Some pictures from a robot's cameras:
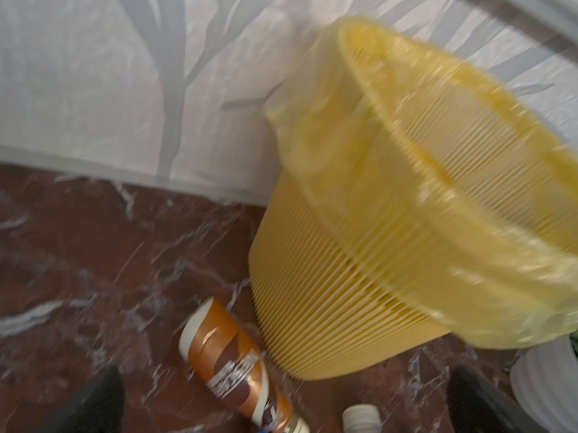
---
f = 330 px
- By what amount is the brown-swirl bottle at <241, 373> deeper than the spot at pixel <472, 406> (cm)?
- 23.9 cm.
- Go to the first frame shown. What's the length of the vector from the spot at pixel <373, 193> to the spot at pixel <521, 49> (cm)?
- 40.6 cm.
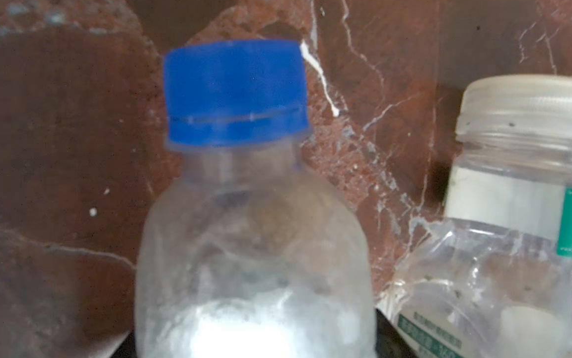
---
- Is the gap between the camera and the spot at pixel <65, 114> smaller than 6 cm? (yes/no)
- No.
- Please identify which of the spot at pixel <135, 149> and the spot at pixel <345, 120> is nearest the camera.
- The spot at pixel <135, 149>.
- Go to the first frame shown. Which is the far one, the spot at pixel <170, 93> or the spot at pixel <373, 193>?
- The spot at pixel <170, 93>.
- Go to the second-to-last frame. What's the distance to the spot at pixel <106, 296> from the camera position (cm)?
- 36.6 cm.
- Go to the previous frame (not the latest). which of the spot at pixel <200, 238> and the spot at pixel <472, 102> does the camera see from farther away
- The spot at pixel <200, 238>.
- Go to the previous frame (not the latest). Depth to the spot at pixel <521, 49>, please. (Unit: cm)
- 43.9 cm.
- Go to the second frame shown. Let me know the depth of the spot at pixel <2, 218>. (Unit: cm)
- 8.1 cm.
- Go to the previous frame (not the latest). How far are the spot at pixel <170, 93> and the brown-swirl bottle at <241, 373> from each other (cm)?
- 32.0 cm.
